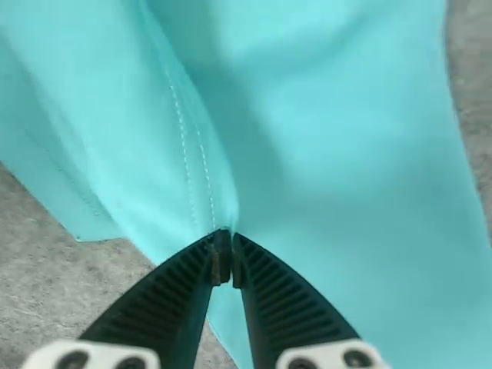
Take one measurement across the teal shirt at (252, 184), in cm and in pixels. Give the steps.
True span ≈ 21.3 cm
Endpoints: (22, 184), (473, 184)
Apparent span = 473 − 22 = 451 px
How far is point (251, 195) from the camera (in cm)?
15.6
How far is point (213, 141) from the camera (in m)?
0.15
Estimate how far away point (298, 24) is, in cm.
13.1
